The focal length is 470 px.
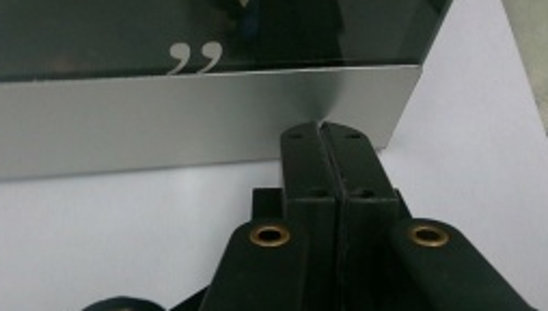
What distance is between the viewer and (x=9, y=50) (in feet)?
0.27

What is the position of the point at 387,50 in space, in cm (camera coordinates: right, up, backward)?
(2.1, 1.9, -8.7)

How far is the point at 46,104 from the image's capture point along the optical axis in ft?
0.28

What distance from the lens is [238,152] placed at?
10.4 cm

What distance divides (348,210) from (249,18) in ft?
0.12

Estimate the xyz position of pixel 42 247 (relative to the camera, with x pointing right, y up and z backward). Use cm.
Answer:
(-5.0, -2.0, -10.1)

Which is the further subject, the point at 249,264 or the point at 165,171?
the point at 165,171

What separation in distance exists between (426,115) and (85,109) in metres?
0.08

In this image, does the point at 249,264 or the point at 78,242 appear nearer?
the point at 249,264

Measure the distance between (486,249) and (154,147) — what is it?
8.2cm

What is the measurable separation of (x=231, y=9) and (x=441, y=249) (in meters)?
0.05

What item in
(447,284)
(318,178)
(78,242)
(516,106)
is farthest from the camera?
(516,106)

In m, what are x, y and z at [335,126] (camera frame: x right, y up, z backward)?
(0.013, 0.006, -0.098)

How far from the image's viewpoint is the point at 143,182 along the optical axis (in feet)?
0.36

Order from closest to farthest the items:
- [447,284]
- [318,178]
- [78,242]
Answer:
[447,284], [318,178], [78,242]

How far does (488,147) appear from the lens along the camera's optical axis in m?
0.12

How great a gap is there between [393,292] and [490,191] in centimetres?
6.3

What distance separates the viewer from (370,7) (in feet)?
0.26

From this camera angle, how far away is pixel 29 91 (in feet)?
0.27

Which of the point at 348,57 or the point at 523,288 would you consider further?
the point at 523,288

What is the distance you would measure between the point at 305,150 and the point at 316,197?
1.6 cm

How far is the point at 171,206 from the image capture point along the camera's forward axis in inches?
4.20

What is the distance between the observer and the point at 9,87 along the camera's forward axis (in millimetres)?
83
